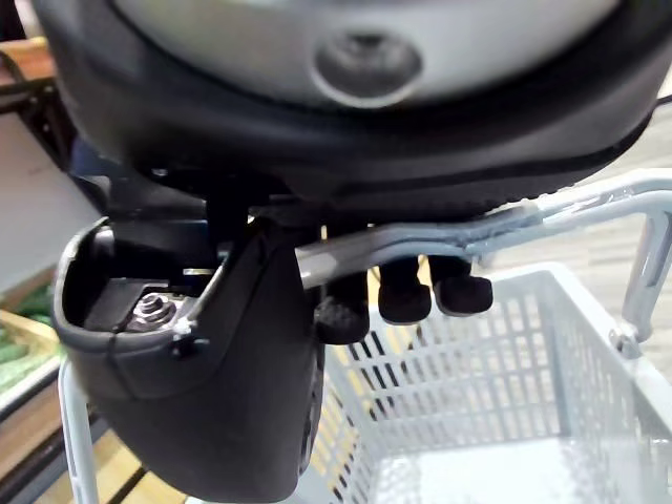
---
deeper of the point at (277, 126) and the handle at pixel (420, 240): handle at pixel (420, 240)
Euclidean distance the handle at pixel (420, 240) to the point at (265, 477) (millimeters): 75
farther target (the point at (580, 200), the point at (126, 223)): point at (580, 200)
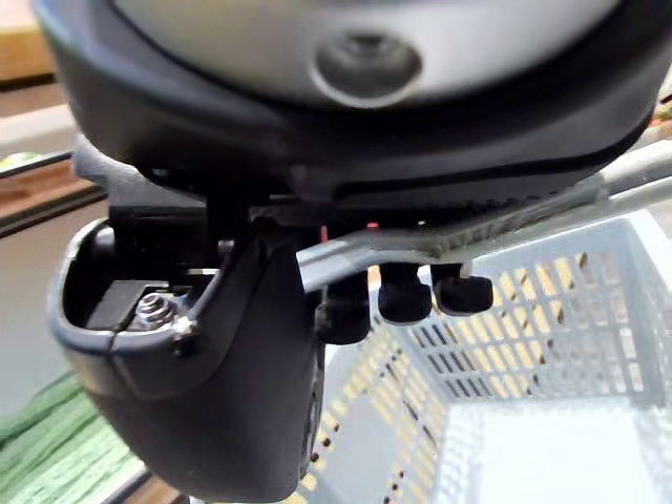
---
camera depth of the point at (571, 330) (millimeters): 294
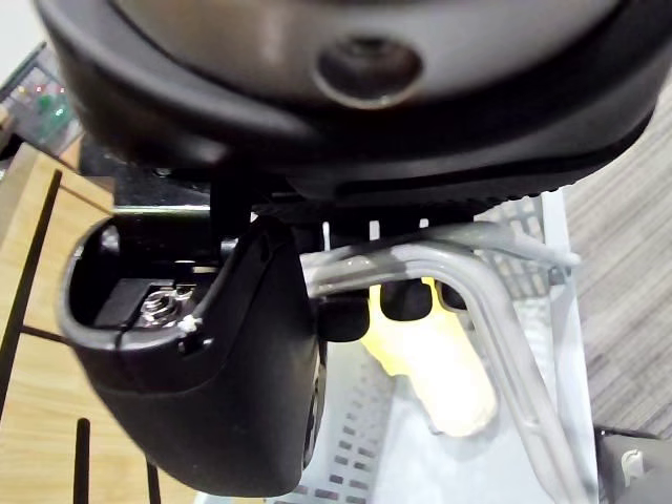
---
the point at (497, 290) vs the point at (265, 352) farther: point at (497, 290)
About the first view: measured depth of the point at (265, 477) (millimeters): 81
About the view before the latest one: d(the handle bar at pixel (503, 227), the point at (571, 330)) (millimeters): 282
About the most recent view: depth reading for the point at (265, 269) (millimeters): 65
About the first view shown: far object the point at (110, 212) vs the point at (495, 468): point at (495, 468)
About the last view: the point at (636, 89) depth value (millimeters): 48
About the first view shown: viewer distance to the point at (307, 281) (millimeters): 95
